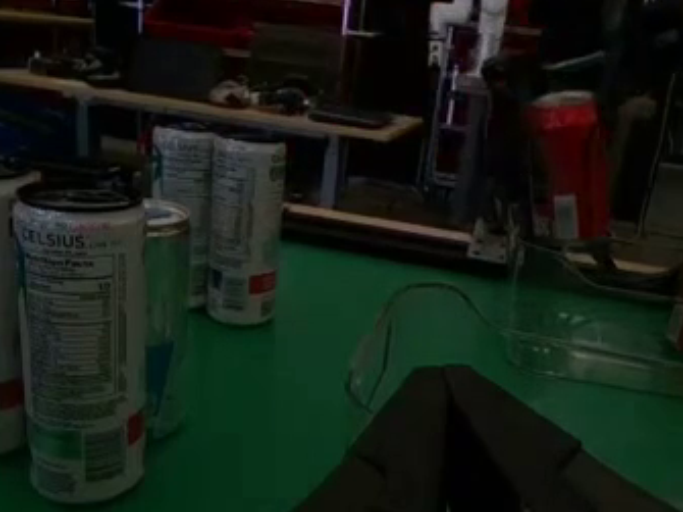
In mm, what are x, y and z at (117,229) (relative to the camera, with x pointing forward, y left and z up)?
(300, 99, 11)

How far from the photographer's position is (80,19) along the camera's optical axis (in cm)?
366.3

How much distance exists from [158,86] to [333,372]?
245.8 cm

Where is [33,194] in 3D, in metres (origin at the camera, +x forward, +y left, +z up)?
(0.302, 0.137, 0.027)

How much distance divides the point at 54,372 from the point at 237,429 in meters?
0.137

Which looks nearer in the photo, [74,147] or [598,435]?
[598,435]

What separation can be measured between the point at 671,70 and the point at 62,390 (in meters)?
0.523

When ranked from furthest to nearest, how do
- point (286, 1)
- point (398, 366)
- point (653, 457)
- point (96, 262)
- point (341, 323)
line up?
point (286, 1), point (341, 323), point (398, 366), point (653, 457), point (96, 262)

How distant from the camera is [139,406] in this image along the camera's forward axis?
1.134 feet

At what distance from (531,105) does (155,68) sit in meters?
2.479

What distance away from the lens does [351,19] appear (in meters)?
3.452

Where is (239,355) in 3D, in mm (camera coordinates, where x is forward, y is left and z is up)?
(512, 78, -78)

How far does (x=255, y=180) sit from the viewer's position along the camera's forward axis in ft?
1.682

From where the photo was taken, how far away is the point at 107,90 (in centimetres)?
264.4

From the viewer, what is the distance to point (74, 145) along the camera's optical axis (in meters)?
3.000

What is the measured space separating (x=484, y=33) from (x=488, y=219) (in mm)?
1950

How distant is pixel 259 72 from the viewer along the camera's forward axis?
316.0 centimetres

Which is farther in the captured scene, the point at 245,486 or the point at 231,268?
the point at 231,268

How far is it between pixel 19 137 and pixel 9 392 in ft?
9.641

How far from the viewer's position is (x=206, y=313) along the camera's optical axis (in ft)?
1.893

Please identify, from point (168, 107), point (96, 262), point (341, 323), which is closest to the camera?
point (96, 262)

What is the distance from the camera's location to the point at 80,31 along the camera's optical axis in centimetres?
369.0

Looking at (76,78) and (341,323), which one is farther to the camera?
(76,78)
